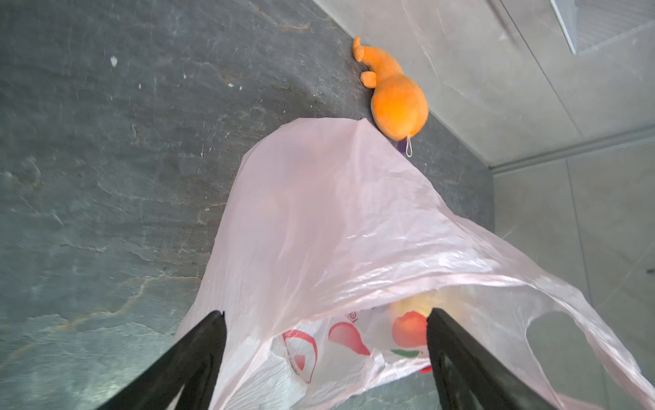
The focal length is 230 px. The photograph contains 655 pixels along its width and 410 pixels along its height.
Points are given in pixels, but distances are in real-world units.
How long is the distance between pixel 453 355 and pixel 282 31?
0.483 m

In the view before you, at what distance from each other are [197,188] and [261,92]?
175 millimetres

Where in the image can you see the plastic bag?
[336, 219]

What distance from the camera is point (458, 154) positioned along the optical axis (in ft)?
2.285

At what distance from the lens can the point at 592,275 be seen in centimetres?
58.3

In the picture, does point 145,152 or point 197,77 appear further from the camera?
point 197,77

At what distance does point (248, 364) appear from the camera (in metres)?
0.138

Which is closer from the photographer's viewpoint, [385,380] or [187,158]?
[385,380]

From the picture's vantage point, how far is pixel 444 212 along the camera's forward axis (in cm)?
19.2

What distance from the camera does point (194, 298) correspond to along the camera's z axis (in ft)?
0.890

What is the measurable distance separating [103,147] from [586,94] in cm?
92.5

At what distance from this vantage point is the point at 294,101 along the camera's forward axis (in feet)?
1.314

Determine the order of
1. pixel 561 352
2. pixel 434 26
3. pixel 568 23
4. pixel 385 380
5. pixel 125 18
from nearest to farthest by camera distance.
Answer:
pixel 385 380, pixel 125 18, pixel 568 23, pixel 434 26, pixel 561 352

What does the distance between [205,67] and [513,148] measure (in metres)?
0.880

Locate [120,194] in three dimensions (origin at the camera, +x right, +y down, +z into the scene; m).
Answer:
(-0.228, 0.001, 0.252)

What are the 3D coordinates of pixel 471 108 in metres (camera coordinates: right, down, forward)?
(0.406, -0.225, 0.643)

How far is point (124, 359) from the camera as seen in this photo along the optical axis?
23.1 centimetres

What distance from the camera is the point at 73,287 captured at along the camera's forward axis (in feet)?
0.727
